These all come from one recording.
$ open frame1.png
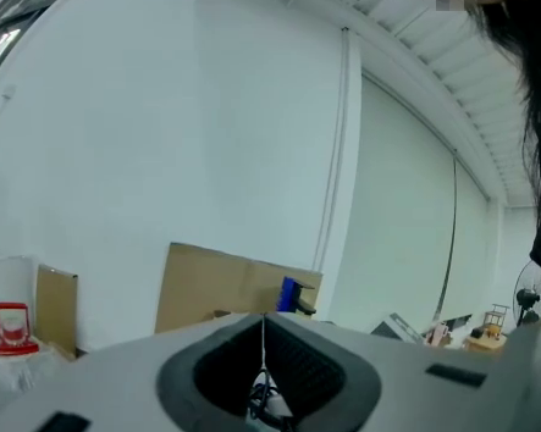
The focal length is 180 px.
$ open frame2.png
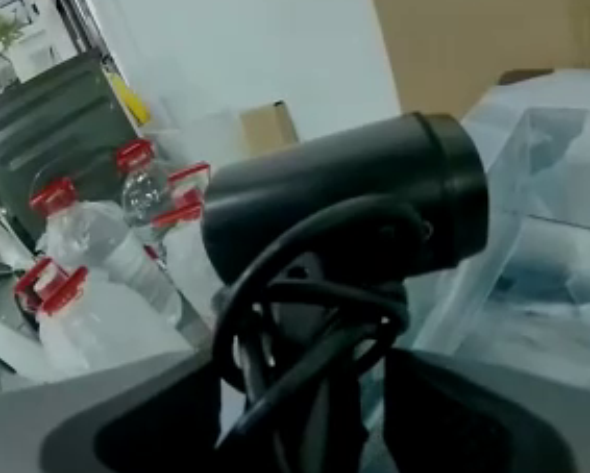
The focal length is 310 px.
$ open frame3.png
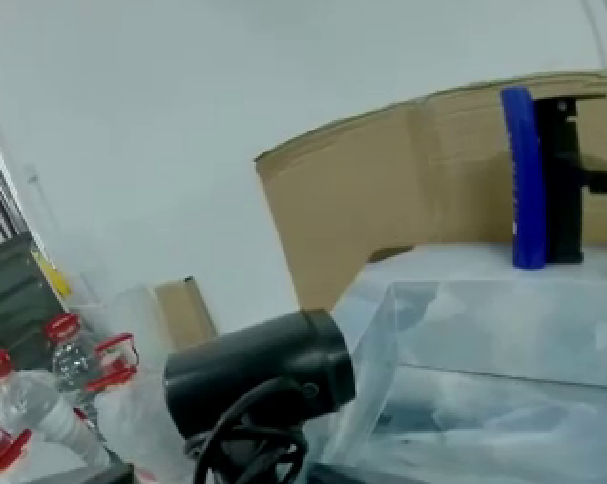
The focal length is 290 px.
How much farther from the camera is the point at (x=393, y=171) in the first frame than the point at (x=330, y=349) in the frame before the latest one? 1086 mm
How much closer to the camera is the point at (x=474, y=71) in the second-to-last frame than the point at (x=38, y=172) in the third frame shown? 682 mm
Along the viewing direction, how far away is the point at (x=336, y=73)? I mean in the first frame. 917 mm
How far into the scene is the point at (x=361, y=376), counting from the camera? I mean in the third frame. 259 mm
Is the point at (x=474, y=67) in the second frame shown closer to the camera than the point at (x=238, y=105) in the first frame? yep
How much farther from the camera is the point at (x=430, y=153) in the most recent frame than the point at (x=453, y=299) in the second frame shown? 229 mm
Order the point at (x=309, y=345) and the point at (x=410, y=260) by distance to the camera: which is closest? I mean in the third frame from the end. the point at (x=309, y=345)
